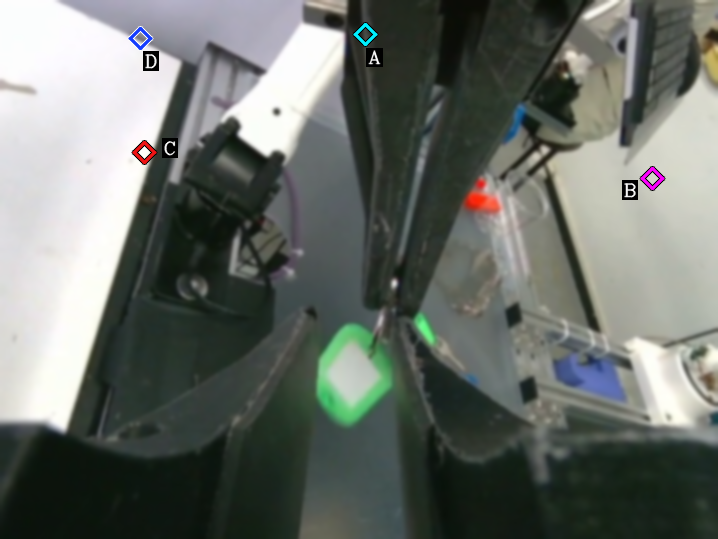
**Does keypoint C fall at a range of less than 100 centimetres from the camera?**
yes

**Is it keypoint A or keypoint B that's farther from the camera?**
keypoint B

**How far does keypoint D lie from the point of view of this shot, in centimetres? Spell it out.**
seventy-two centimetres

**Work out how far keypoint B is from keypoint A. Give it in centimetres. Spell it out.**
two hundred seventy-two centimetres

